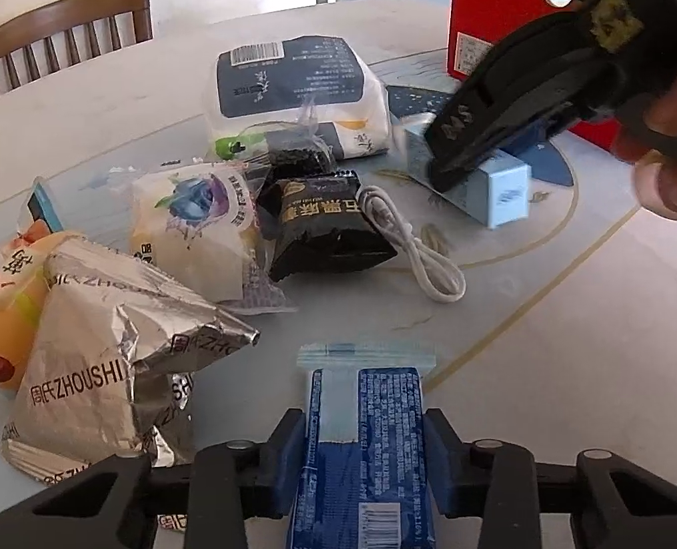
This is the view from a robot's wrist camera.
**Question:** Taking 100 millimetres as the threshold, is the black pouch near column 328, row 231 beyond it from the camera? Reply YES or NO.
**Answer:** YES

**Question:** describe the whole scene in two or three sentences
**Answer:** A light tabletop with gold curved lines holds several snack-style packets, a coiled white cable, a large white and dark-blue pack and a light blue box. Black gripper jaws come in from the bottom around a blue packet, and another black device reaches in from the upper right with part of a hand beside it. A wooden chair back and a red object are visible at the far side.

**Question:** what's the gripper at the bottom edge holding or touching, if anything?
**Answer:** It has a blue packet with white printing and a barcode between its jaws.

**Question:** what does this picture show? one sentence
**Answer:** A wrist or gripper camera view of a table scattered with wrapped packets, a white cable and a light blue box, with black gripper jaws in the foreground.

